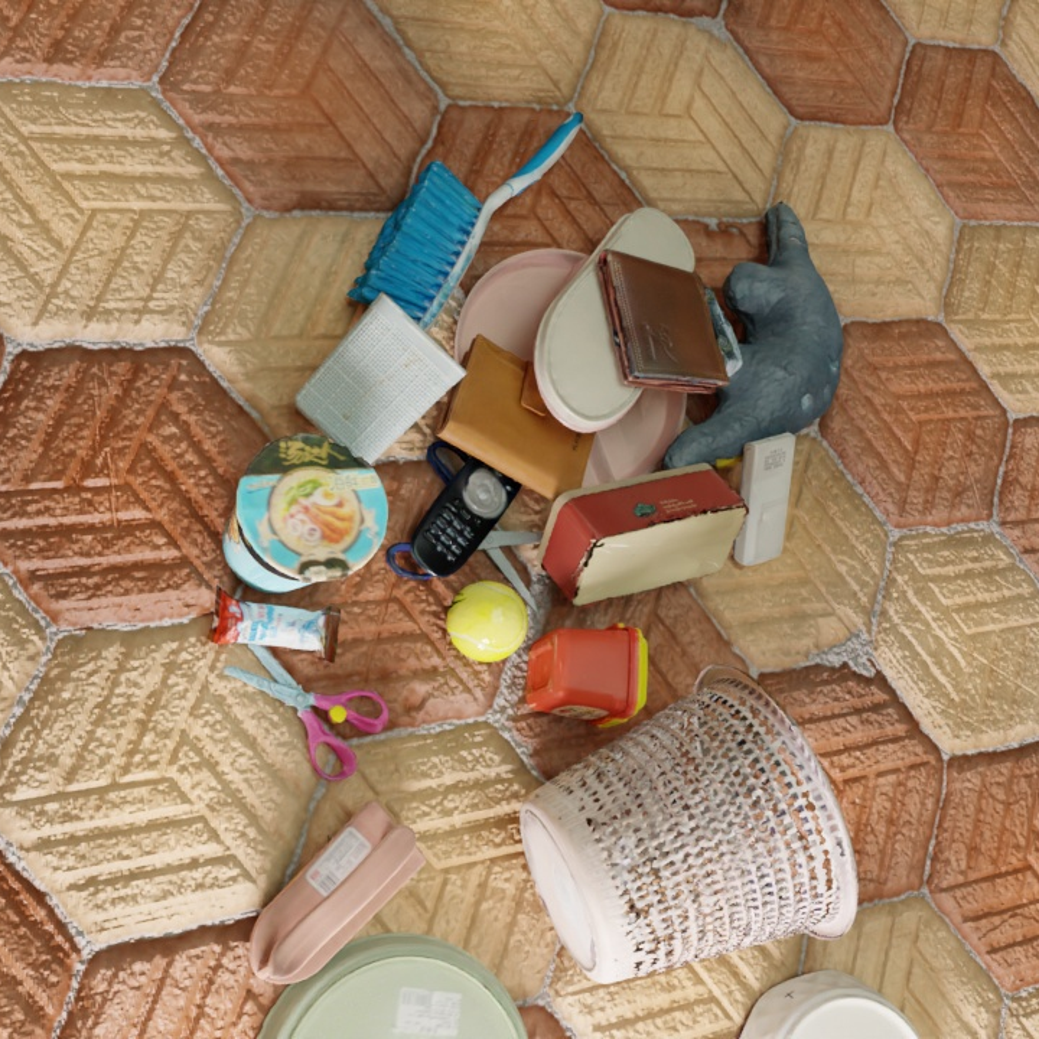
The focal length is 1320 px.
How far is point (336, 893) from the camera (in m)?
0.926
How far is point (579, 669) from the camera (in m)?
1.039
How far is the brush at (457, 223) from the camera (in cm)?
116.8
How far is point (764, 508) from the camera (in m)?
1.179
